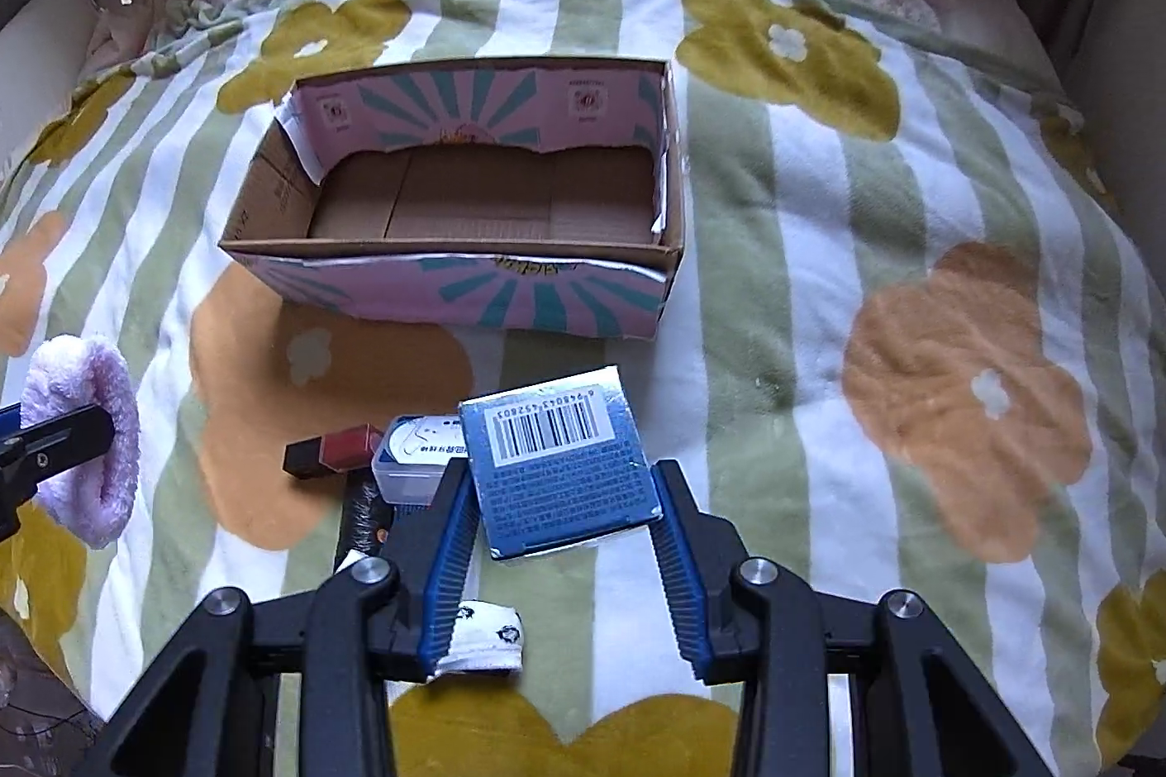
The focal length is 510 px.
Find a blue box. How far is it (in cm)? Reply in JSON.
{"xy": [560, 473], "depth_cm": 10.2}
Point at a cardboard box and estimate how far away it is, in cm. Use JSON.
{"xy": [515, 193], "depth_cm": 40.6}
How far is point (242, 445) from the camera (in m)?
0.329
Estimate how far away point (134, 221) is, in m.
0.425
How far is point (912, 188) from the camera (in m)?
0.347
